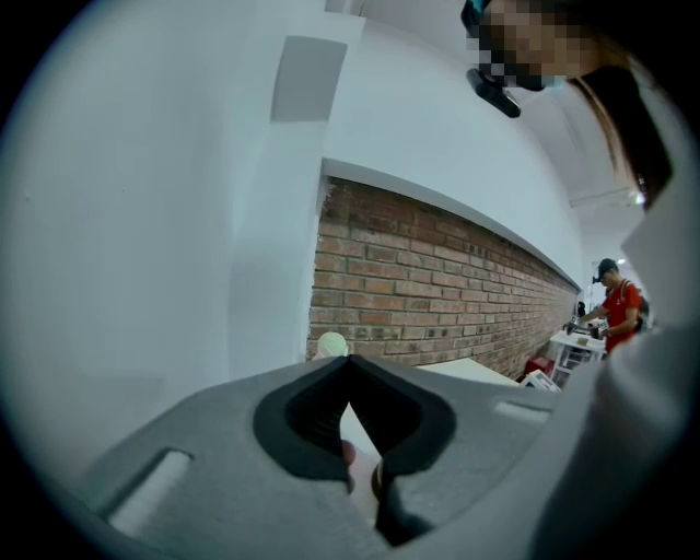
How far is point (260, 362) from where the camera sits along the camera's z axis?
0.31 meters

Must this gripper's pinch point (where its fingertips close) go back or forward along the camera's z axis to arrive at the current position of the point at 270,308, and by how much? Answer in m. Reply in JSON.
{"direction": "forward", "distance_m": 0.206}

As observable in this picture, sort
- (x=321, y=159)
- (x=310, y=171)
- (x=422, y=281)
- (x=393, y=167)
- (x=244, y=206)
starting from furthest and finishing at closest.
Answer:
(x=422, y=281)
(x=393, y=167)
(x=321, y=159)
(x=310, y=171)
(x=244, y=206)

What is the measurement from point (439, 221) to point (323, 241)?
507mm

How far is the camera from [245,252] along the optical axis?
0.993 feet

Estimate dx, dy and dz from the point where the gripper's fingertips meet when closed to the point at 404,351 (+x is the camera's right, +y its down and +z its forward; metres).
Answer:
(0.213, 0.247, 0.502)

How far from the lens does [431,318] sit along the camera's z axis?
0.64 m

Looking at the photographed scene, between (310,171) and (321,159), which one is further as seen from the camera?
(321,159)

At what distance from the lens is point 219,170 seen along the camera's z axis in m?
0.21

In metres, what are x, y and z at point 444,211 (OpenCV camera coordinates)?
(0.431, -0.295, 0.656)

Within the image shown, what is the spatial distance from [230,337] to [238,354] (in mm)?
43

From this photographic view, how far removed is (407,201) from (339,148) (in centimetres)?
34.8

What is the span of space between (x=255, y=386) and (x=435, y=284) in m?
0.71

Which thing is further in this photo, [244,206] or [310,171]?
[310,171]

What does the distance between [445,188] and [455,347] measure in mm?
699

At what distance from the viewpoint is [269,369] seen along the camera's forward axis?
316mm

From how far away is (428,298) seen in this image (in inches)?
25.05

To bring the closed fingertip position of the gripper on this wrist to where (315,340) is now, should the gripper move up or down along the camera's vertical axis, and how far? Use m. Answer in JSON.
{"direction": "down", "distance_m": 0.163}

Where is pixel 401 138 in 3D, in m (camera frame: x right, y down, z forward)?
(0.169, -0.444, 0.423)

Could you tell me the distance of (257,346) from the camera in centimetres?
31.0

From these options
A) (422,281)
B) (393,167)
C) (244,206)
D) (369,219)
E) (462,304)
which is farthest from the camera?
(462,304)

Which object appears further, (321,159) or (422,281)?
(422,281)

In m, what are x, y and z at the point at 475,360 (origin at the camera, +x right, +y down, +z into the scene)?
(0.698, 0.463, 0.726)

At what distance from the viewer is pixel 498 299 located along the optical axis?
76.5cm

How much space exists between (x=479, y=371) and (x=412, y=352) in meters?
0.34

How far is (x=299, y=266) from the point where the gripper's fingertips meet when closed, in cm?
25.6

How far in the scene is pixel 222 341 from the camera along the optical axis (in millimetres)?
281
